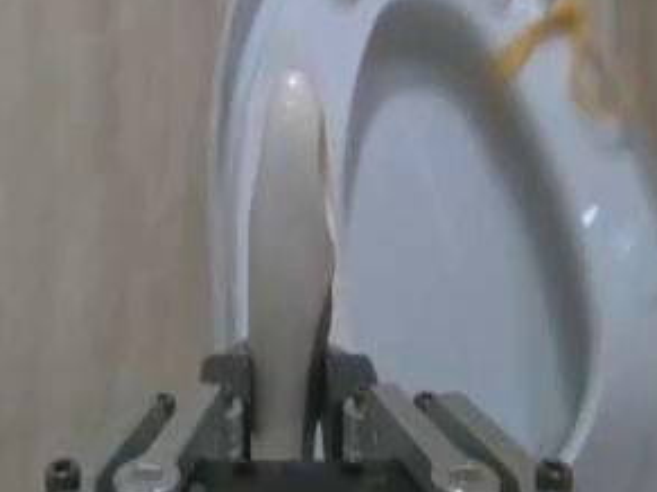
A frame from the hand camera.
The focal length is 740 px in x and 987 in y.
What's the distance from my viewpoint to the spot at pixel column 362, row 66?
About 581 mm.

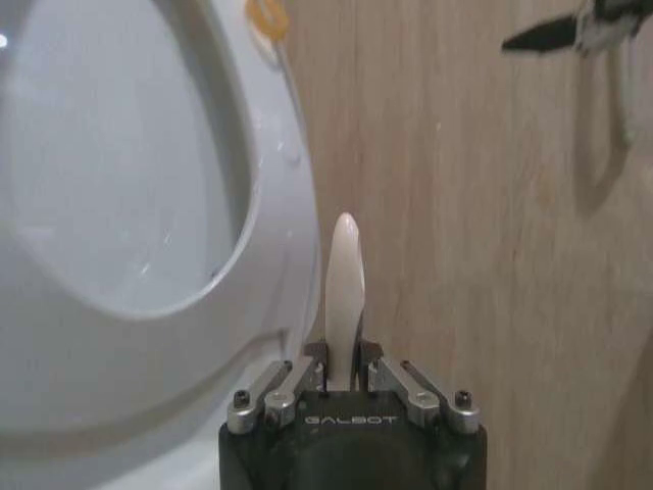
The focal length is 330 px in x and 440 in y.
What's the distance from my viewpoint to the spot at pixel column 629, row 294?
About 443 mm.

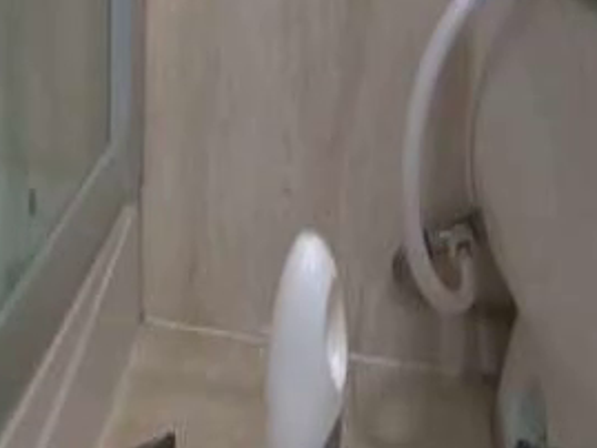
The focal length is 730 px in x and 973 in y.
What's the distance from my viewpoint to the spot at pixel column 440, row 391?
About 776 mm.

